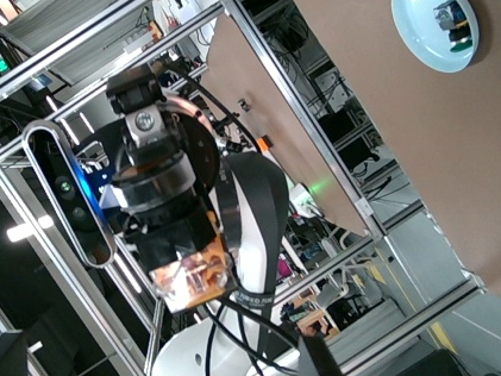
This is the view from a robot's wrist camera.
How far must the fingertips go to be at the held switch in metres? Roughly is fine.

0.06

